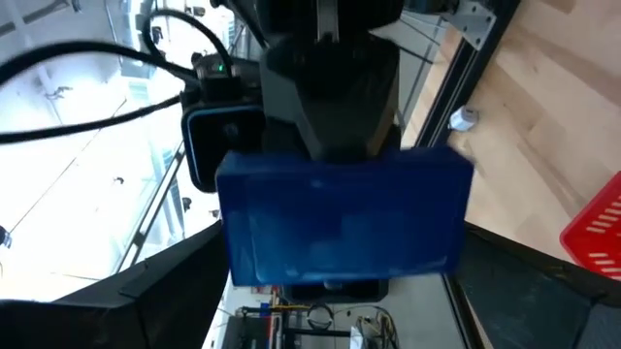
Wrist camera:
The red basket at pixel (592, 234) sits 0.253 m from the camera.
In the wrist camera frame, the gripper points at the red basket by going down.
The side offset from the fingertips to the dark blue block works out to 0.002 m to the right.
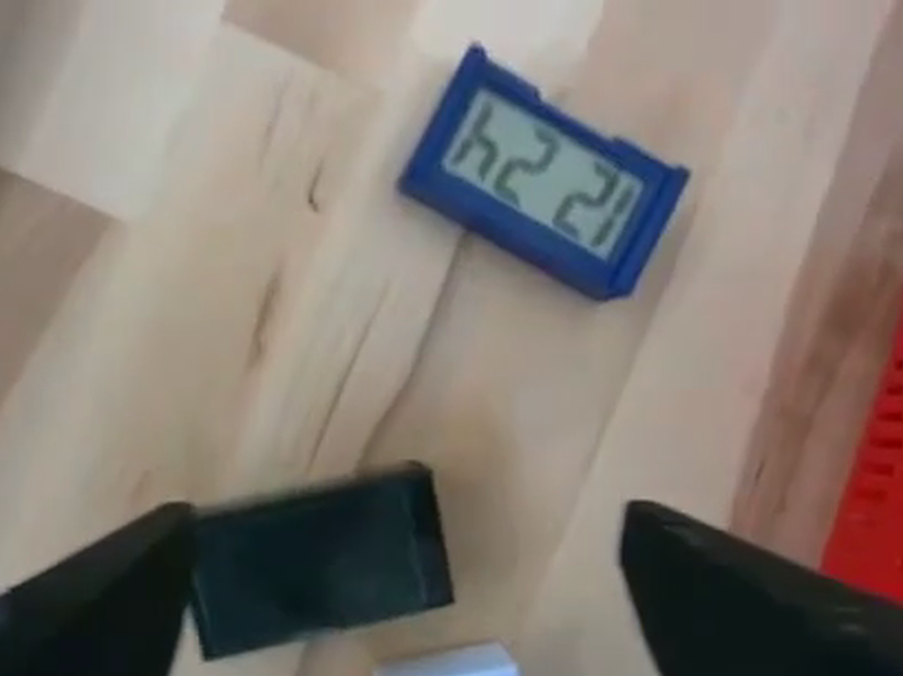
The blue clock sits 0.166 m from the camera.
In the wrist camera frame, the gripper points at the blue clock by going up.
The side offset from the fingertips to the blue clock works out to 0.037 m to the right.
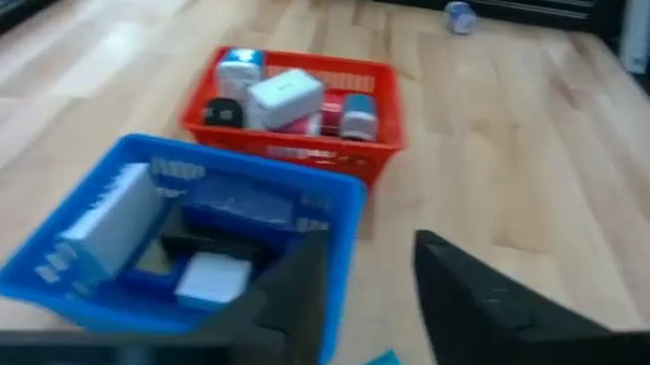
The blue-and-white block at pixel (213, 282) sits 0.222 m from the camera.
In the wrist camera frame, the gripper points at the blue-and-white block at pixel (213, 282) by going down.
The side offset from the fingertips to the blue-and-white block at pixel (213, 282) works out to 0.079 m to the left.
